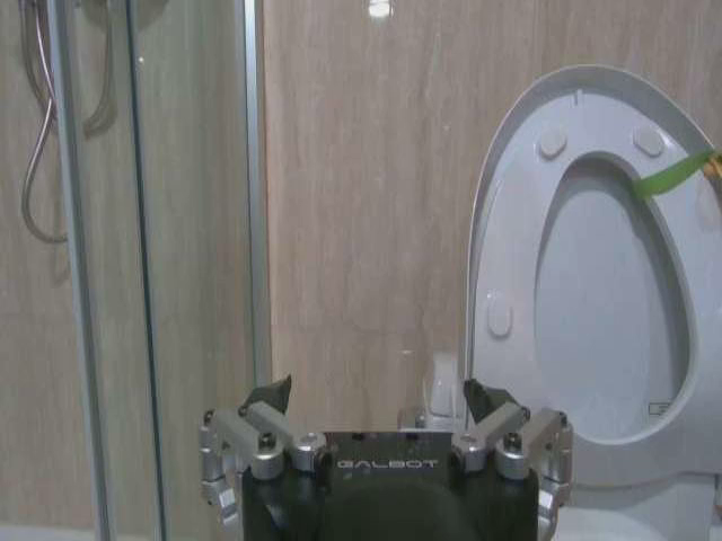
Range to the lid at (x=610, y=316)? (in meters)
About 0.552 m from the camera.

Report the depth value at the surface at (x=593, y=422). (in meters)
Its depth is about 0.545 m.

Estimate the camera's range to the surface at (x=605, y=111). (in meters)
0.556 m from the camera.

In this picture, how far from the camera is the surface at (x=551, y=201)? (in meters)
About 0.523 m from the camera.

